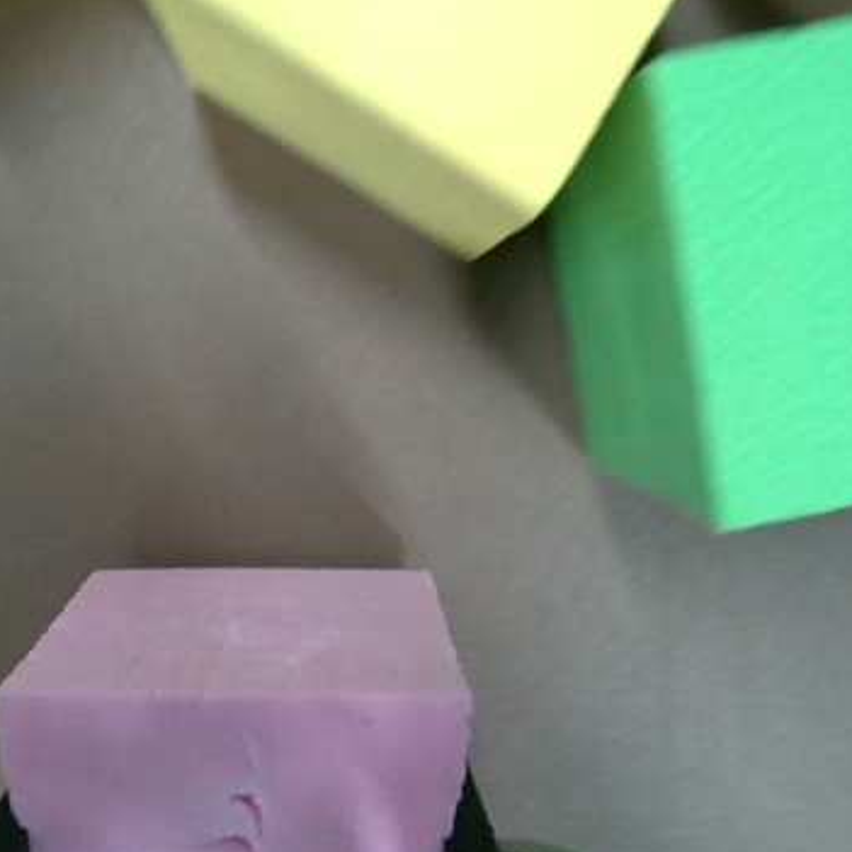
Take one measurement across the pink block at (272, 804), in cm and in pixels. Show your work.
Real size ≈ 5.9 cm
Endpoints: (13, 804), (455, 804)
Size in pixels = 455 - 13 = 442 px
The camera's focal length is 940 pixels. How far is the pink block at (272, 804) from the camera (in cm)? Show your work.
Depth = focal length · real size / size in pixels = 940 · 5.9 / 442 = 12.5 cm
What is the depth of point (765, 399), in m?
0.12
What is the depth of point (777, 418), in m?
0.12
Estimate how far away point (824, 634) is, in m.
0.19
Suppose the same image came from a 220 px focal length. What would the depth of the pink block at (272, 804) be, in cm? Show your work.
Depth = focal length · real size / size in pixels = 220 · 5.9 / 442 = 2.9 cm
